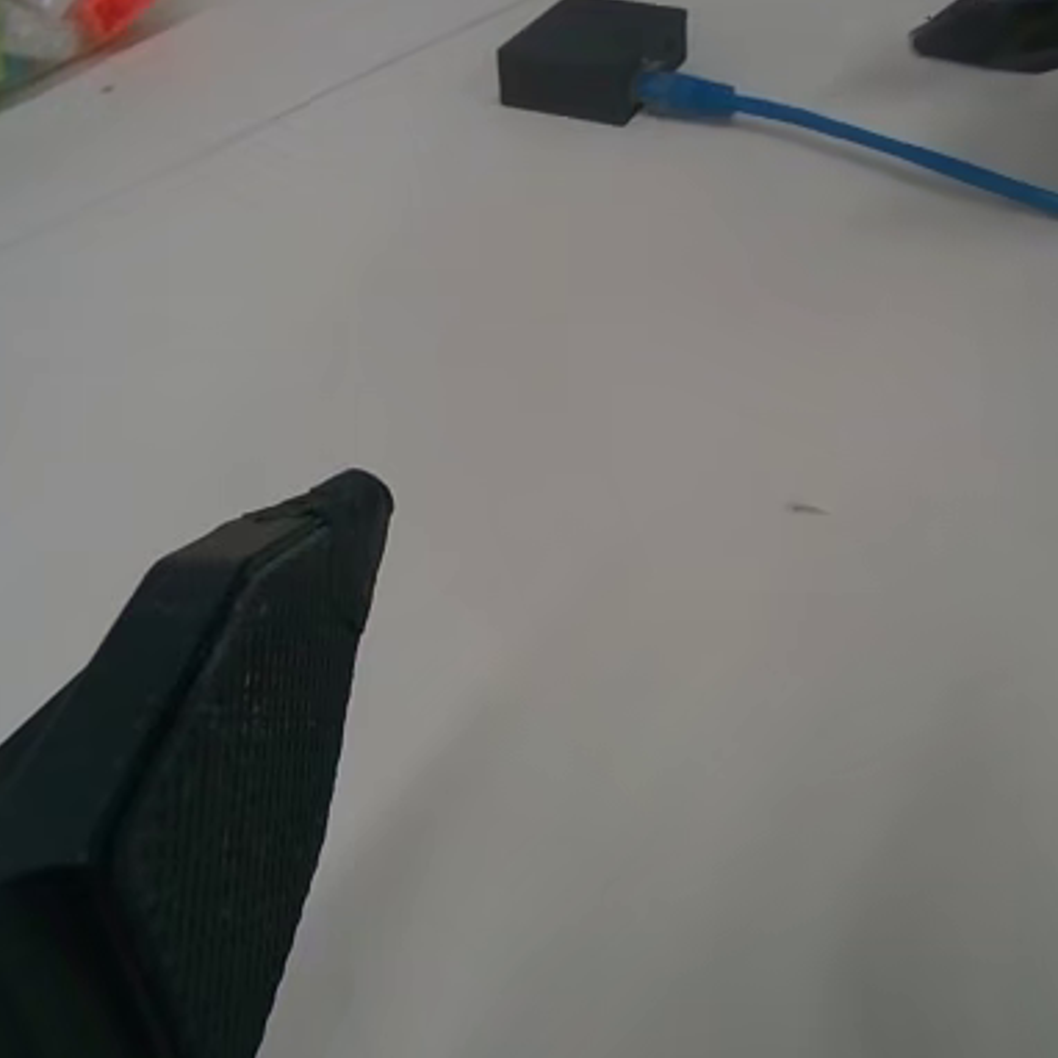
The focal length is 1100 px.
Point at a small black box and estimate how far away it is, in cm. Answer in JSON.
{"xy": [574, 59], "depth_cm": 33.5}
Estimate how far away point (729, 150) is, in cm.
32.0
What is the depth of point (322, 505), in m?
0.09
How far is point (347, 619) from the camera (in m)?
0.09
